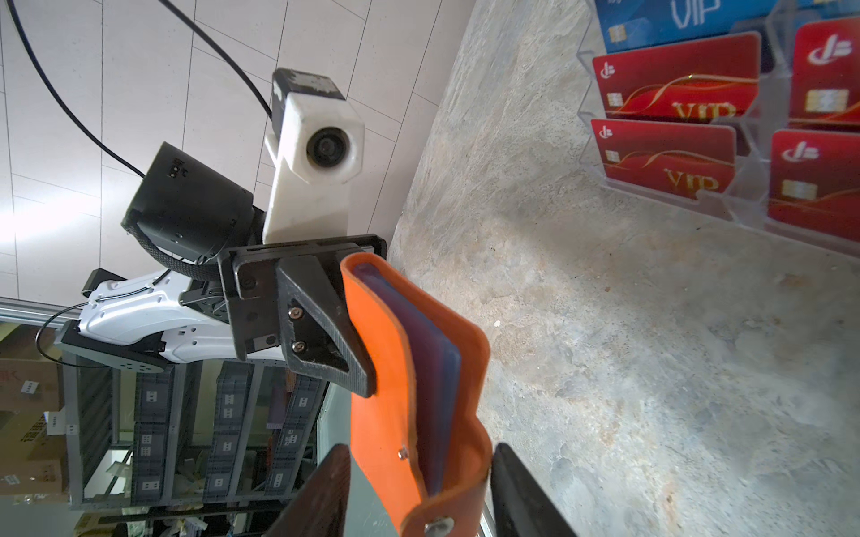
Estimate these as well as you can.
What is the separation between the fingertips and the red credit card at (691, 81)? Answer: 20.9 cm
Can you see if the card holder at (383, 446) is left of the fingertips? (Y/N) Answer: Y
How far ahead along the tool axis is the card holder at (383, 446) from the TCP? Answer: 2.2 cm
